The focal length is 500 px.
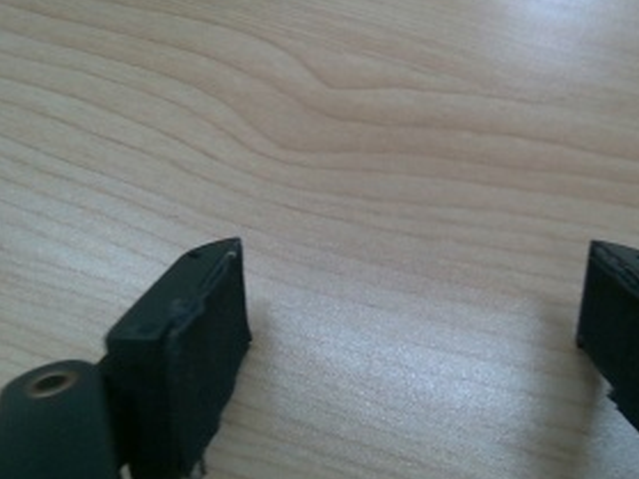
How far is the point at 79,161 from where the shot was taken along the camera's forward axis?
0.446 feet

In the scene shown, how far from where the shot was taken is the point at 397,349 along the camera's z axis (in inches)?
4.16

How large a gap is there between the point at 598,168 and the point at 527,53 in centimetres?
4.4

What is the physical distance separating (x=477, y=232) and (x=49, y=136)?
0.116m

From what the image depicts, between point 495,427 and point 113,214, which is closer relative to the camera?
point 495,427

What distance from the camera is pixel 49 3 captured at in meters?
0.168

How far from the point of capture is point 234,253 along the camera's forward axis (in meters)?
0.088

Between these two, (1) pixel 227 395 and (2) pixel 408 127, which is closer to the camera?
(1) pixel 227 395

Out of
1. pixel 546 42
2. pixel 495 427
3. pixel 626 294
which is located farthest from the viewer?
pixel 546 42

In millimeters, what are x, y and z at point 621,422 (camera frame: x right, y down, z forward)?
(61, 37, 94)

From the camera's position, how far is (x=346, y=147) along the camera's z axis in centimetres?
13.2

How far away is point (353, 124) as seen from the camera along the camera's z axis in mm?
136

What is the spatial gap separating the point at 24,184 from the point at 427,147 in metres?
0.104

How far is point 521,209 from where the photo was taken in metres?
0.120

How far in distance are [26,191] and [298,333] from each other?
0.261 ft

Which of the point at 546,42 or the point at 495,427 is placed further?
the point at 546,42

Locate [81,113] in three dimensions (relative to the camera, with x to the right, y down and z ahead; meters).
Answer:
(-0.065, -0.035, 0.144)

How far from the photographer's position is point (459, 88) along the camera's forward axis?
0.140 metres

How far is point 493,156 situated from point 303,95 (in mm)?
56

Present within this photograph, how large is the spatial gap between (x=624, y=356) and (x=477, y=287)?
3.9cm

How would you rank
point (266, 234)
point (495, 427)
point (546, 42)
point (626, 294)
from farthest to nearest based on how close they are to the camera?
point (546, 42)
point (266, 234)
point (495, 427)
point (626, 294)

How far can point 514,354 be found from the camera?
0.103m

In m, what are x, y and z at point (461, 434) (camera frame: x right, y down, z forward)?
(0.028, 0.039, 0.096)
